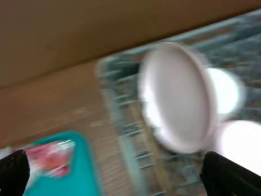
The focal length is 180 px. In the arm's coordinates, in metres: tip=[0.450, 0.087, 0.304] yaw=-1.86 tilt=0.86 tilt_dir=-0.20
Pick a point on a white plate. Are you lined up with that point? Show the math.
White plate: at (178, 97)
Going straight down, the gripper lands at: (131, 173)
Gap right in the image ~ 0.088 m
Gap up in the image ~ 0.117 m
Image right, in the arm's axes = (cos(yaw), sin(yaw)) = (cos(-1.86), sin(-1.86)) = (-0.285, -0.958)
Image up, in the arm's axes = (-sin(yaw), cos(yaw)) = (0.958, -0.285)
Move = gap right * image right + gap up * image up = 0.088 * (-0.285, -0.958) + 0.117 * (0.958, -0.285) = (0.087, -0.118) m
Goal = tip + move = (0.450, 0.087) + (0.087, -0.118) = (0.537, -0.031) m
Distance to move = sqrt(0.087**2 + (-0.118)**2) = 0.147 m
Lined up (within 0.02 m)? 0.147 >= 0.02, so no
